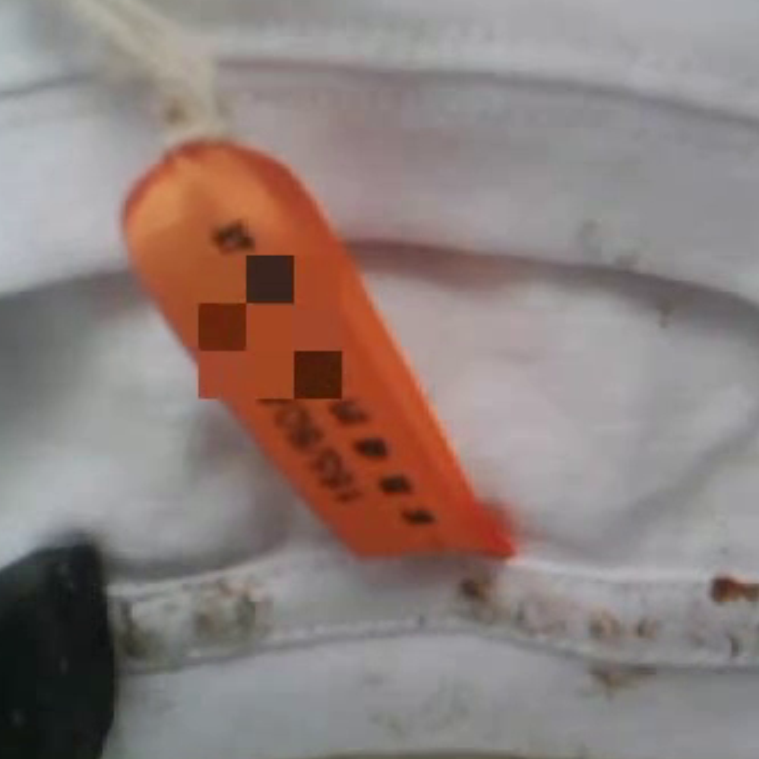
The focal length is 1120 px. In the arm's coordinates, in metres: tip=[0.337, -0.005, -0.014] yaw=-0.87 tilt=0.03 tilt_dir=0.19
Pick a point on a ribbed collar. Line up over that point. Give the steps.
Ribbed collar: pixel (593, 634)
Going straight down, the gripper lands at: (557, 601)
Error right in the picture ≈ 0.004 m
Error up in the picture ≈ -0.005 m
Picture right, in the arm's axes = (cos(yaw), sin(yaw)) = (cos(-0.87), sin(-0.87)) = (0.645, -0.764)
Picture up, in the arm's axes = (-sin(yaw), cos(yaw)) = (0.764, 0.645)
Move = error right · picture right + error up · picture up = 0.004 · (0.645, -0.764) + (-0.005) · (0.764, 0.645) = (-0.001, -0.006) m
Goal = tip + move = (0.337, -0.005) + (-0.001, -0.006) = (0.336, -0.011) m
Distance to move = √((-0.001)² + (-0.006)²) = 0.006 m
Lined up before moving (within 0.02 m)? 0.006 < 0.02, so yes
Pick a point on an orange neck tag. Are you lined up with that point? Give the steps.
Orange neck tag: pixel (308, 361)
Going straight down, the gripper lands at: (557, 601)
Error right in the picture ≈ -0.023 m
Error up in the picture ≈ 0.033 m
Picture right, in the arm's axes = (cos(yaw), sin(yaw)) = (cos(-0.87), sin(-0.87)) = (0.645, -0.764)
Picture up, in the arm's axes = (-sin(yaw), cos(yaw)) = (0.764, 0.645)
Move = error right · picture right + error up · picture up = -0.023 · (0.645, -0.764) + 0.033 · (0.764, 0.645) = (0.010, 0.039) m
Goal = tip + move = (0.337, -0.005) + (0.010, 0.039) = (0.347, 0.034) m
Distance to move = √(0.010² + 0.039²) = 0.040 m
Lined up (within 0.02 m)? 0.040 ≥ 0.02, so no
